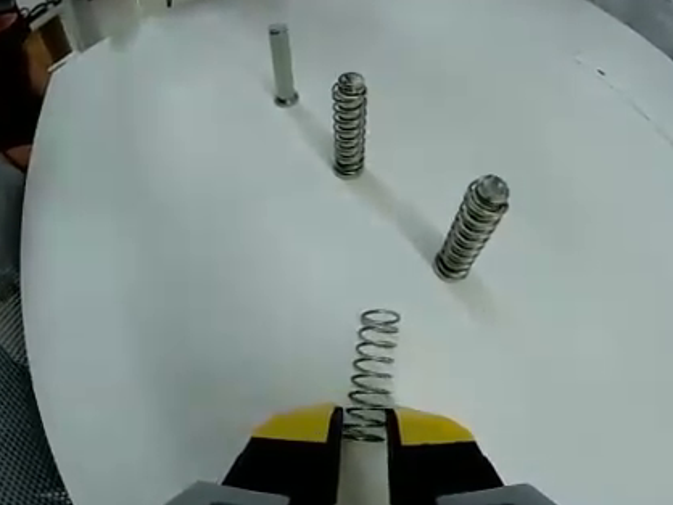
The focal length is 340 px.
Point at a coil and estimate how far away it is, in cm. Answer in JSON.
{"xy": [483, 205], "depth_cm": 10.6}
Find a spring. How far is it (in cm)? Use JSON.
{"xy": [369, 398], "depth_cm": 12.6}
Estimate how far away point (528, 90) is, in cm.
24.0
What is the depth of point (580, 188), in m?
0.186
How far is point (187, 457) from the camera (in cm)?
11.0
